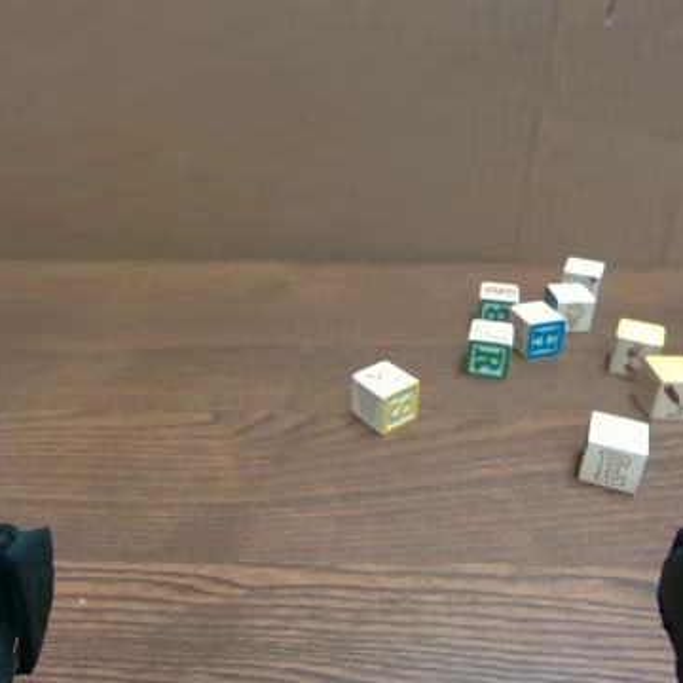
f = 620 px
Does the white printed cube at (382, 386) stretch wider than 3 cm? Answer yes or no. Yes
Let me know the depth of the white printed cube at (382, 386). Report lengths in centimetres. 38.0 cm
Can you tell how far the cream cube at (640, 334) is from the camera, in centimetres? 43.2 cm
